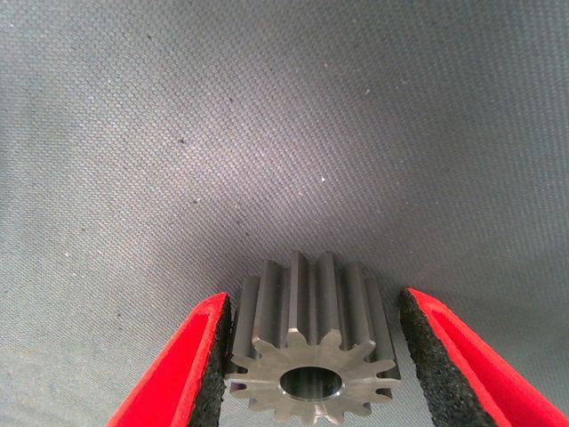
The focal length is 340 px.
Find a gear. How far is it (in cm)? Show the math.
Position in the image: (313, 355)
Endpoints: (232, 338), (390, 338)
Size in the image = 390 - 232 = 158 px
True size ≈ 3.5 cm
Distance from the camera = focal length · true size / size in the image = 340 · 3.5 / 158 = 7.5 cm
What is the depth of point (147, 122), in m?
0.070
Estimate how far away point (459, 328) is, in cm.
7.3
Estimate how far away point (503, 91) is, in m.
0.063
